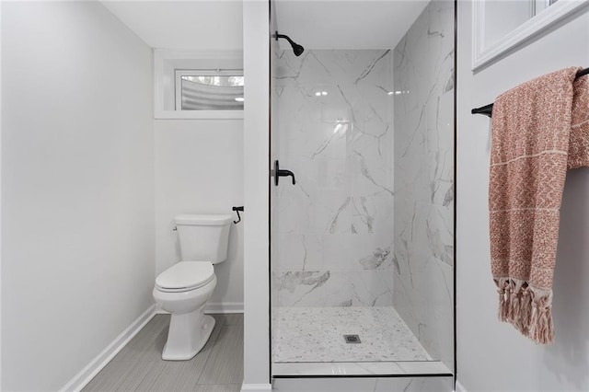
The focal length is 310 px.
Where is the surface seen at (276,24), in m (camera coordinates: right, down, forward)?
(-0.12, -1.16, 2.12)

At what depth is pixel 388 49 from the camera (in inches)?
101

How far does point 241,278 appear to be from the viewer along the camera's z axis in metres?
2.72

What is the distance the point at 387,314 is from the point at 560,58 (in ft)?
6.74

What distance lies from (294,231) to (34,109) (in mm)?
1821

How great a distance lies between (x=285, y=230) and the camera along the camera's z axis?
2.63m

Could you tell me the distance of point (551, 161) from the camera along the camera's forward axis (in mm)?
910

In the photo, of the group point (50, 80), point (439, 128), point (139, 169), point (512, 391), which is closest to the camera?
point (512, 391)

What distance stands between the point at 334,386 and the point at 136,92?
7.84 feet

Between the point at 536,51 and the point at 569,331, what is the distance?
0.94m

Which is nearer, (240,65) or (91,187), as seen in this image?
(91,187)

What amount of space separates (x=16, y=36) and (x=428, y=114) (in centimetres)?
215

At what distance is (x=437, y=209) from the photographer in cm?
186

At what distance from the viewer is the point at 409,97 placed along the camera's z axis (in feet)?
7.48

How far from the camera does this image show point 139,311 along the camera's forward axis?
2.43 m

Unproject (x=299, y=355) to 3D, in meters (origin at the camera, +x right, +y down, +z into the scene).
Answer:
(0.03, 0.97, 1.92)

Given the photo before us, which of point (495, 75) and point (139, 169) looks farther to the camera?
point (139, 169)

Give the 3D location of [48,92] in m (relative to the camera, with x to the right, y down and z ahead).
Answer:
(-1.21, -0.51, 1.55)

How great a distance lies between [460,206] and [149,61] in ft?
8.40

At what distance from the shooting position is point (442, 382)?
1.66m

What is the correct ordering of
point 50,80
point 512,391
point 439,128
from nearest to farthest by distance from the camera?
point 512,391
point 50,80
point 439,128

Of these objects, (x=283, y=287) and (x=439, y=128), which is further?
(x=283, y=287)

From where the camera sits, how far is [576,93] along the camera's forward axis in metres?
0.91
